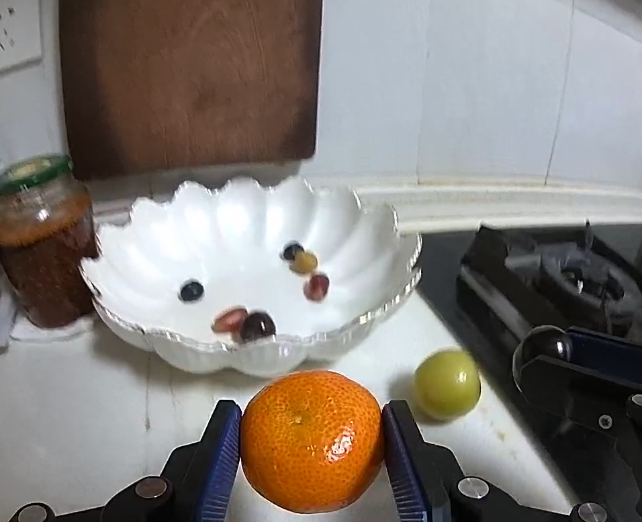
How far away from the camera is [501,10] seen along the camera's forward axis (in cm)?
44.5

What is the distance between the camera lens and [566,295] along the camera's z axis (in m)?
0.329

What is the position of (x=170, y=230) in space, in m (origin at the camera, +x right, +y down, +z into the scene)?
(-0.156, -0.034, 0.410)

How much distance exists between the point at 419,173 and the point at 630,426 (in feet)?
1.600

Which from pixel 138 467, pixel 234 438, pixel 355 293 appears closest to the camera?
pixel 234 438

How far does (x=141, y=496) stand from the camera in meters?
0.069

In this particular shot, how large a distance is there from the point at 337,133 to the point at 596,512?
0.473 meters

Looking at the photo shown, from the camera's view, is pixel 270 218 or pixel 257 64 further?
pixel 270 218

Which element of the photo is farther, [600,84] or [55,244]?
[600,84]

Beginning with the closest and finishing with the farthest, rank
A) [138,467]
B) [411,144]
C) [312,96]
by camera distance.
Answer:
[138,467] → [312,96] → [411,144]

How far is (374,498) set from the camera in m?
0.214

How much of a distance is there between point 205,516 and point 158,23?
41.6 cm

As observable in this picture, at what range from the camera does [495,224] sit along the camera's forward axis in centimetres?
55.9

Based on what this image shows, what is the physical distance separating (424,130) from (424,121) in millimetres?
13

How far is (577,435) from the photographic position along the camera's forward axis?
0.245m

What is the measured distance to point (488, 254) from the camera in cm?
38.1

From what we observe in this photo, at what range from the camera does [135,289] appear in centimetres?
34.4

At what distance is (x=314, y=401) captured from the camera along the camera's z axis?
4.29 inches

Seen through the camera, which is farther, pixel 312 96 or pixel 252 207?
pixel 252 207

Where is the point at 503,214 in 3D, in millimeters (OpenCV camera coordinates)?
(281, -77, 596)

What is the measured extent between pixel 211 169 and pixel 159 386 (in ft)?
0.868

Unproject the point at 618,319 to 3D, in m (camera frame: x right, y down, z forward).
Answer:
(0.274, 0.046, 0.307)

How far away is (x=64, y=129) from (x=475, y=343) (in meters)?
0.474
